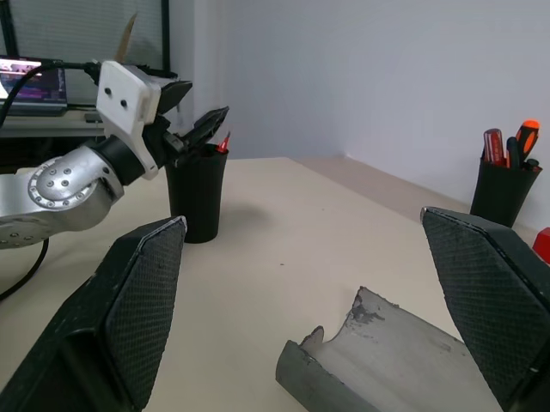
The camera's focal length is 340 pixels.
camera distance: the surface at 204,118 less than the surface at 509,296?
no
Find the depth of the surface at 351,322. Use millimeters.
about 312 mm
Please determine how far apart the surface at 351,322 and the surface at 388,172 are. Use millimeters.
about 606 mm
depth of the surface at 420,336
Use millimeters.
about 272 mm
